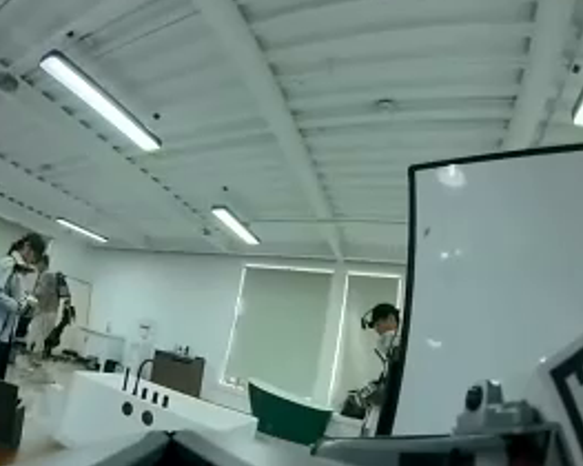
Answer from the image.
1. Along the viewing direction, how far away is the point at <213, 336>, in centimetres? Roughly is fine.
around 434 cm
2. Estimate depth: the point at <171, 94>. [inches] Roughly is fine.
around 95 in
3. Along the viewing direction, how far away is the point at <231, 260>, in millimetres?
around 4735 mm
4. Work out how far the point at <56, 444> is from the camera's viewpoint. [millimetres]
around 605 mm
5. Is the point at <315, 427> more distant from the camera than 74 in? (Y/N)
Y
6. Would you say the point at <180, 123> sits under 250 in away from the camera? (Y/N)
Y
